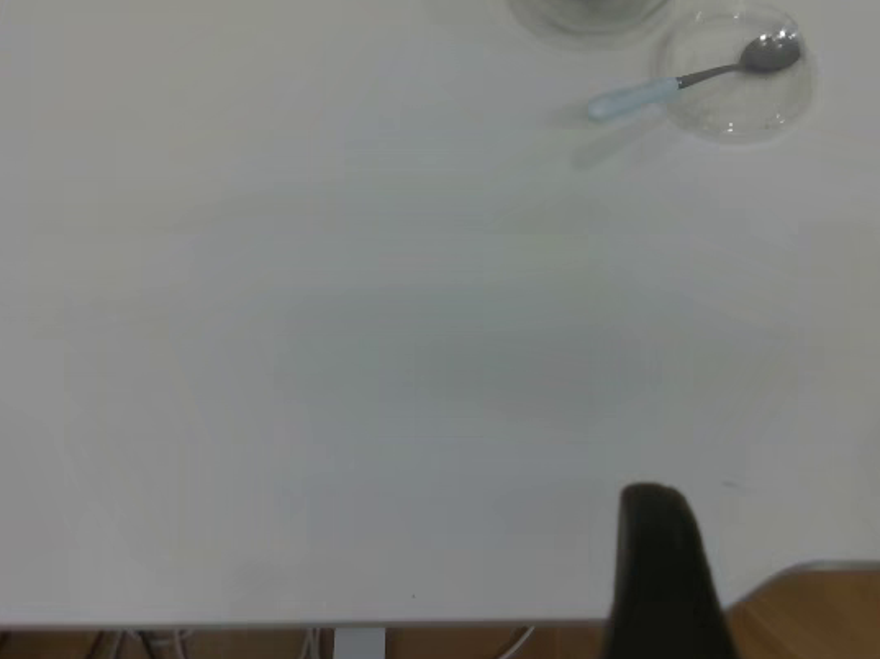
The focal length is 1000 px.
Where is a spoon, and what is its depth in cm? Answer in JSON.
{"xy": [769, 54], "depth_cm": 57.8}
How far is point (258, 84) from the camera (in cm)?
58.8
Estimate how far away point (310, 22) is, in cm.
60.6
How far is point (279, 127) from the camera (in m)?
0.575
